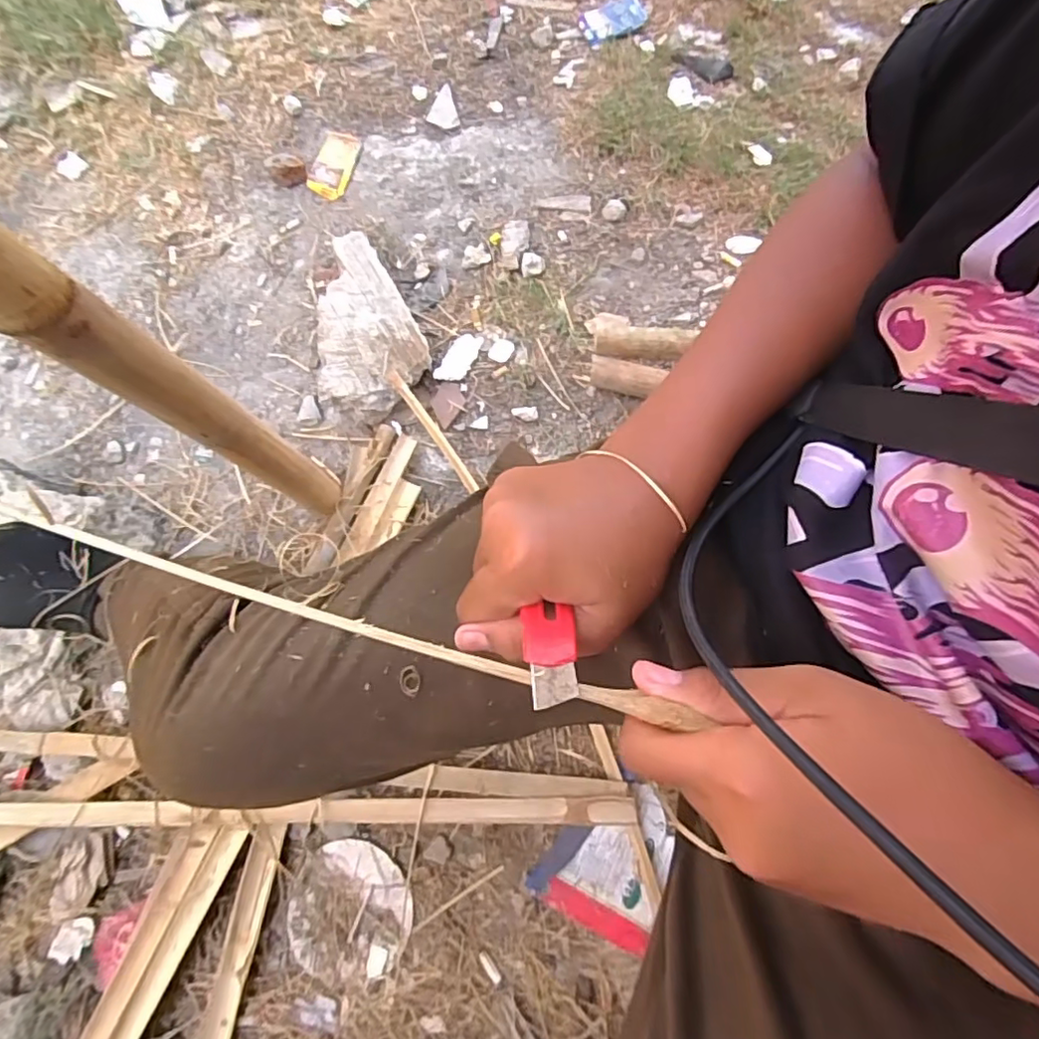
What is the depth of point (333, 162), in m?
0.92
